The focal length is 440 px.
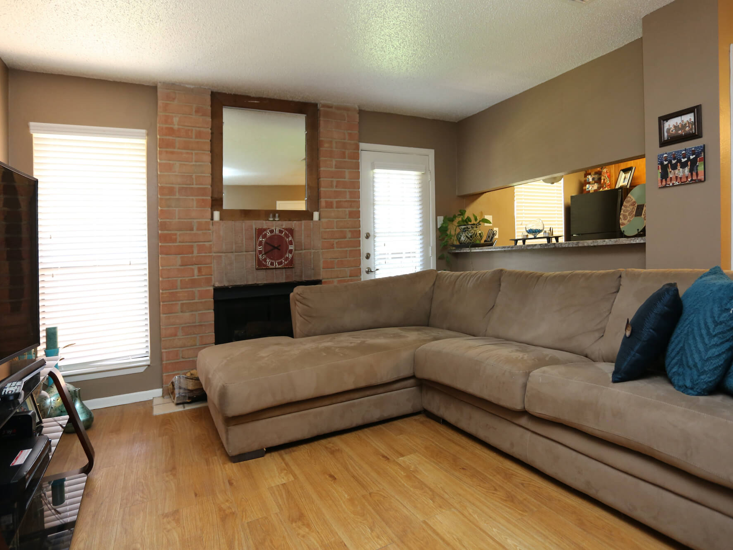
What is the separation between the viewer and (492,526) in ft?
5.43

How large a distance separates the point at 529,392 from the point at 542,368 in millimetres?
132

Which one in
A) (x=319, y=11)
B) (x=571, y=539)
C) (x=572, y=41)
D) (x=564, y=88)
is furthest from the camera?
(x=564, y=88)

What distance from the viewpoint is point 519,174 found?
409cm

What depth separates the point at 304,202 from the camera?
4.10 meters

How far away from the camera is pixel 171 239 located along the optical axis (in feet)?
11.6

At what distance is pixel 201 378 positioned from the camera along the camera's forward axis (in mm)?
2622

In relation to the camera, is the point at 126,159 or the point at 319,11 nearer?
the point at 319,11

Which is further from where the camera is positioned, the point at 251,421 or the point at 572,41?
the point at 572,41

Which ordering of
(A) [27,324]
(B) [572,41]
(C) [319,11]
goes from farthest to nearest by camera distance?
(B) [572,41] → (C) [319,11] → (A) [27,324]

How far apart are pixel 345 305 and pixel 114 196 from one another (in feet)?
6.66

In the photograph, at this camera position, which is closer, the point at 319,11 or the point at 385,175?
the point at 319,11

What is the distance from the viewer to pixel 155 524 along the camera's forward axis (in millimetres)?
1738

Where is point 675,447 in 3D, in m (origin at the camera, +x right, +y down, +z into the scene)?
(0.99, 0.55, 1.42)

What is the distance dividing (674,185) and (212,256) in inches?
131

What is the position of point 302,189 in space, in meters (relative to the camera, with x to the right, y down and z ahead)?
(-0.60, -0.79, 4.08)

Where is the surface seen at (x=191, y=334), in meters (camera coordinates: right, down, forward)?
(-1.44, 0.49, 3.61)

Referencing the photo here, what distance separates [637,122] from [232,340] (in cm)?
354

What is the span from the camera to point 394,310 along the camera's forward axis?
337 cm

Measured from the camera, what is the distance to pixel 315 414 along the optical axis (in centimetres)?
244

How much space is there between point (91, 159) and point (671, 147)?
4.04 meters

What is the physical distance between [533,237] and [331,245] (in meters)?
1.90

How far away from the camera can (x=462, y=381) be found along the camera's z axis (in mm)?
2318
